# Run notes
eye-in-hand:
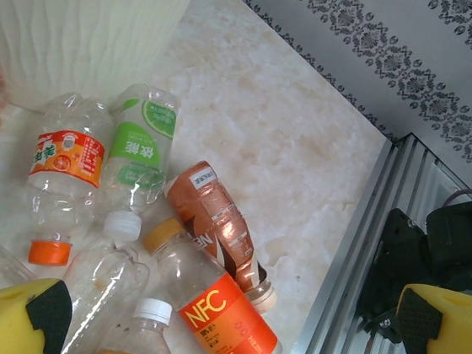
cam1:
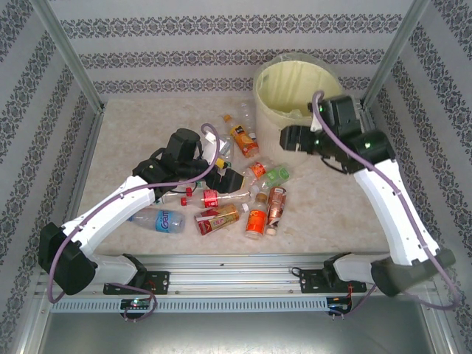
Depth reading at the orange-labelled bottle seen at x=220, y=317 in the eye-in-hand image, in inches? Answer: 10.9
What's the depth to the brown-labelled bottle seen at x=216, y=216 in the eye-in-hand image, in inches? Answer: 12.5
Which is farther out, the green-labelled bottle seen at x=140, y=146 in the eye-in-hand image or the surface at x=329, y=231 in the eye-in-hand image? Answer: surface at x=329, y=231 in the eye-in-hand image
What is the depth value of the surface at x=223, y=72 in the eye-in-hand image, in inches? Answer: 19.6
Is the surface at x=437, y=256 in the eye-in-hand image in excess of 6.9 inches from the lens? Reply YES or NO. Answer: YES.
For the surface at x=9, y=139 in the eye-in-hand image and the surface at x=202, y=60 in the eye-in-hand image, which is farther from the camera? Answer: surface at x=202, y=60 in the eye-in-hand image
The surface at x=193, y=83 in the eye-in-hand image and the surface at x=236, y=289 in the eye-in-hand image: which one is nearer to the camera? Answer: surface at x=236, y=289 in the eye-in-hand image
